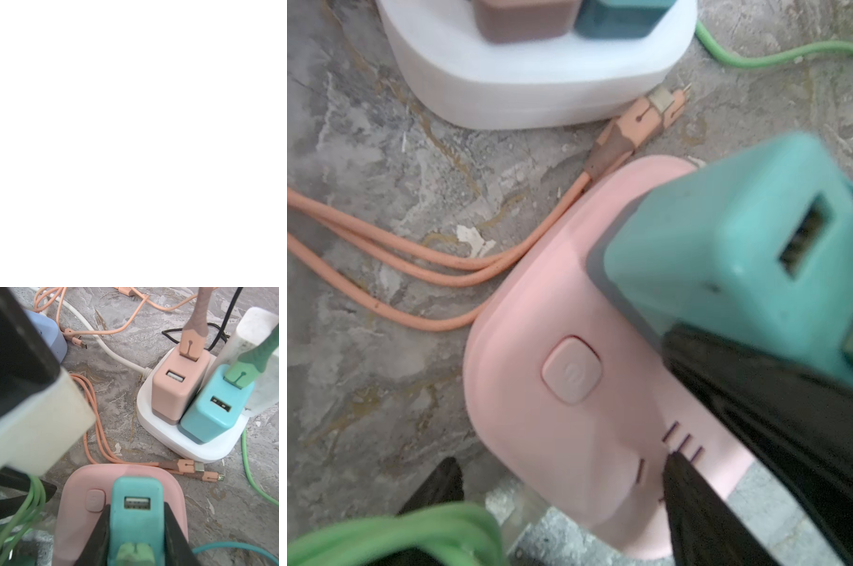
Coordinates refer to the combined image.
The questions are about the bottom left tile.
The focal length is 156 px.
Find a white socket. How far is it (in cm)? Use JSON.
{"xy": [196, 447], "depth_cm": 13.1}
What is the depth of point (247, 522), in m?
0.141
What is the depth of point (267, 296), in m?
0.228
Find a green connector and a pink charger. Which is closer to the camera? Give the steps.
Green connector: pixel (135, 552), depth ≈ 6.4 cm
Pink charger: pixel (175, 393), depth ≈ 9.6 cm
Depths: 6.4 < 9.6
Closer: green connector
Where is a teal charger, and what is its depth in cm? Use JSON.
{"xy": [211, 412], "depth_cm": 9.3}
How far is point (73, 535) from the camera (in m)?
0.114
